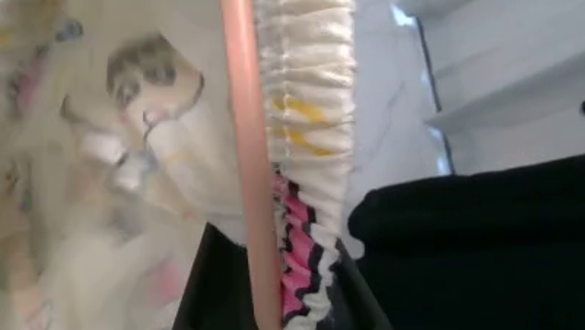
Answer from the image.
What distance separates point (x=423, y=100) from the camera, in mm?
around 1647 mm
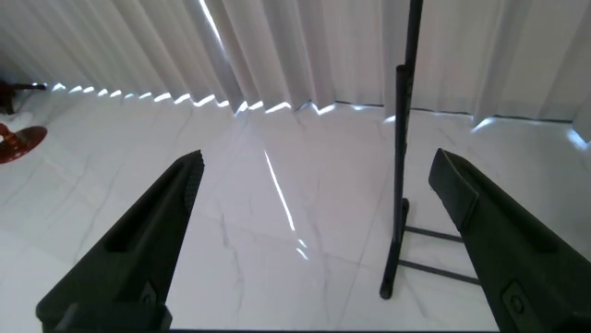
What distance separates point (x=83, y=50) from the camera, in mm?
around 2113 mm
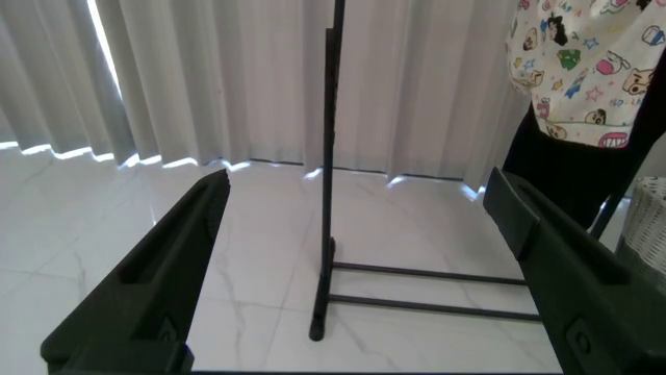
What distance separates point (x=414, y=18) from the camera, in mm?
around 1317 mm
